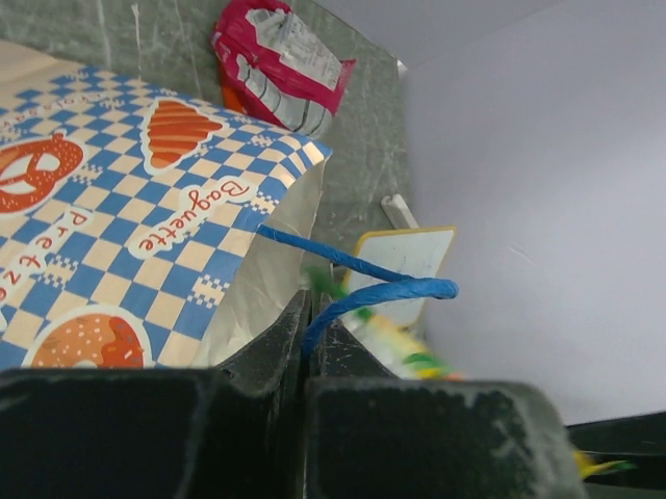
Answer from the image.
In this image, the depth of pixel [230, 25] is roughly 19.7 in.
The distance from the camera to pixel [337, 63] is 23.4 in.
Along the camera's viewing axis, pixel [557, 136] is 30.1 in out.
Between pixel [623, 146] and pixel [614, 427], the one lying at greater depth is pixel [623, 146].
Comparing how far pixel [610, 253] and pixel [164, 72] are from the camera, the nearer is pixel [164, 72].
